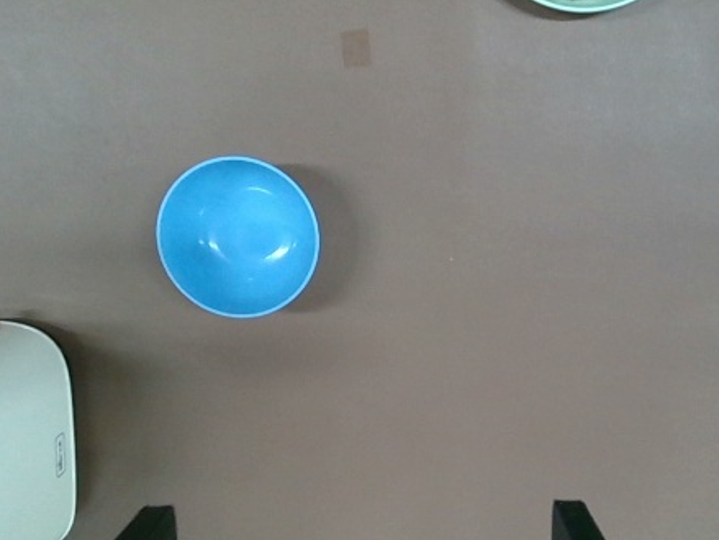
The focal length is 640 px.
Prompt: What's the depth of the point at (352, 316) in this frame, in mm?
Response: 593

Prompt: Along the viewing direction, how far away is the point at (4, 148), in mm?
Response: 591

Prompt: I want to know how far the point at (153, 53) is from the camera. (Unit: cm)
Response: 56.3

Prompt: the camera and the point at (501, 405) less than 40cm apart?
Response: No.

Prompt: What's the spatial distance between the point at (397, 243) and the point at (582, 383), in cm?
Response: 22.1

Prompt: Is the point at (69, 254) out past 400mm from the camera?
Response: Yes.

